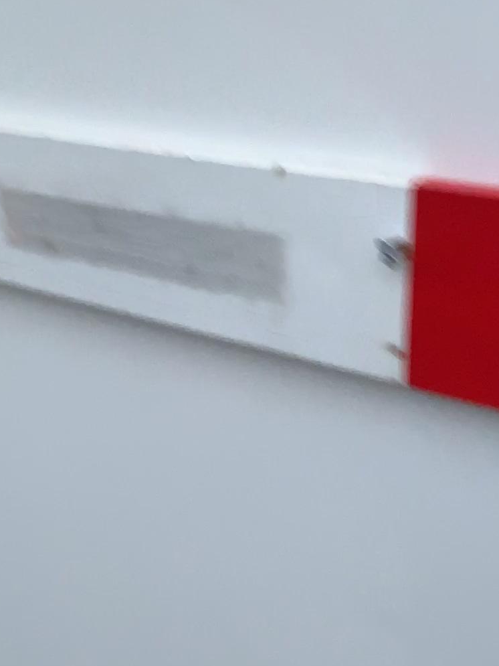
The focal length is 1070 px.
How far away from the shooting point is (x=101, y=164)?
87cm

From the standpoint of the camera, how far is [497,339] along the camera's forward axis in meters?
0.70

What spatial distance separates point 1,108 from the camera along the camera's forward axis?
3.10ft

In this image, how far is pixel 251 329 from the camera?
82 centimetres

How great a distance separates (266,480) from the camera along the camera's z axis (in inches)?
35.3

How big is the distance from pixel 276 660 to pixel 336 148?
475mm

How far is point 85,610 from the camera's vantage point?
43.8 inches

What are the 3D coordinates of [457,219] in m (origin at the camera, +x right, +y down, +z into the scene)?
(0.13, -0.07, 0.69)

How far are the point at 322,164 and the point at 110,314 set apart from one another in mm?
263

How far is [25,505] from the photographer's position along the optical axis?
1.11 metres

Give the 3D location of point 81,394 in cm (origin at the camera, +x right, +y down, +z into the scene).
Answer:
(-16, 6, 100)

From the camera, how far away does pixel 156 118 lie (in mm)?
844

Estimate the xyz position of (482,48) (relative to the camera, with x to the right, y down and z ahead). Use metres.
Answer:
(0.14, -0.18, 0.67)

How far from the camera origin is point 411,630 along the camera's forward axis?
2.80 feet
